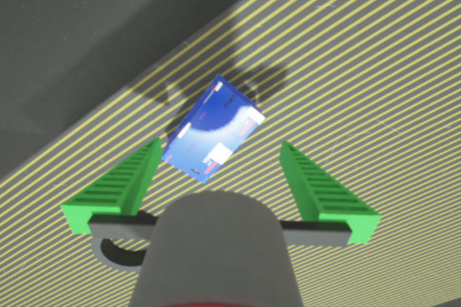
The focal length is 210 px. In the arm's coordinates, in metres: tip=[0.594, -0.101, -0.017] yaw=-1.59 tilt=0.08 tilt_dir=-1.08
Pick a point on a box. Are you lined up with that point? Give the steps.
Box: at (212, 130)
Spot straight below the gripper: (218, 131)
Offset right in the image ≈ -0.006 m
Offset up in the image ≈ 0.001 m
Image right, in the arm's axes = (cos(yaw), sin(yaw)) = (cos(-1.59), sin(-1.59)) = (-0.019, -1.000)
Image up, in the arm's axes = (-sin(yaw), cos(yaw)) = (1.000, -0.019)
Move = offset right × image right + offset up × image up = -0.006 × (-0.019, -1.000) + 0.001 × (1.000, -0.019) = (0.001, 0.006) m
Target = tip + move = (0.594, -0.101) + (0.001, 0.006) = (0.595, -0.095) m
Distance to move = √(0.001² + 0.006²) = 0.006 m
Lined up (within 0.02 m)? 0.006 < 0.02, so yes
